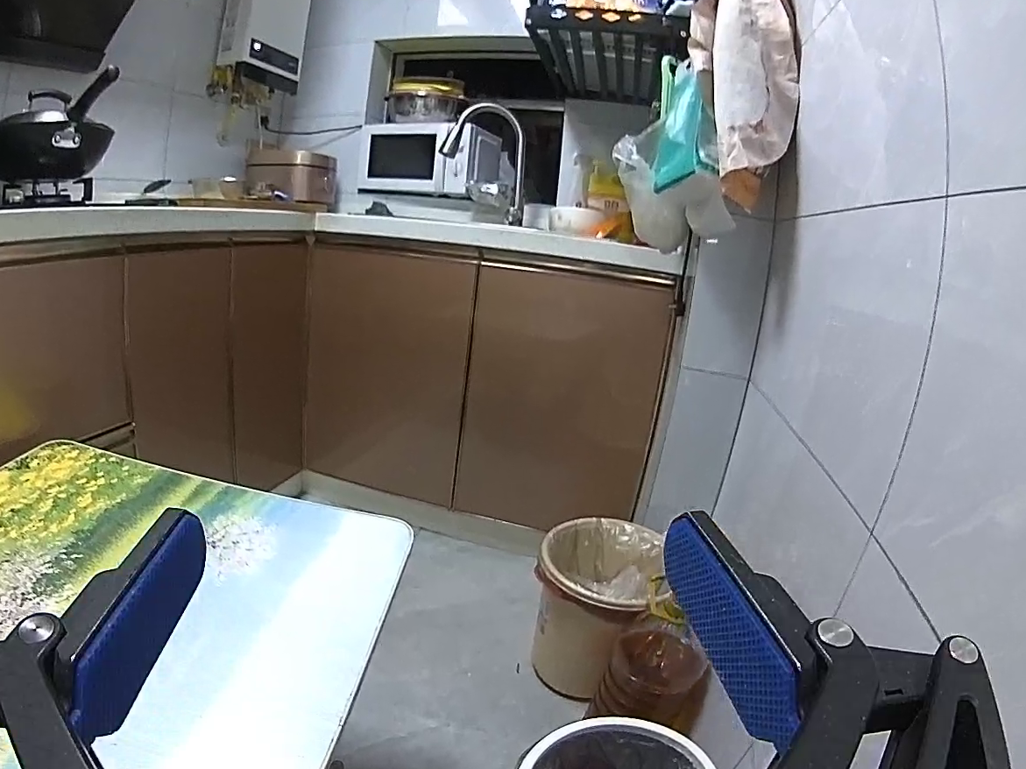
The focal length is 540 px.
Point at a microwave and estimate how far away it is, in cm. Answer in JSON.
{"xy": [402, 159], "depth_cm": 178.5}
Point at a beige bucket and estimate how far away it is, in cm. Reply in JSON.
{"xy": [582, 622], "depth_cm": 79.6}
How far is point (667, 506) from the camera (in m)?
1.004
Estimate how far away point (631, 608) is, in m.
0.744
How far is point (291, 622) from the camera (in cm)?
43.1
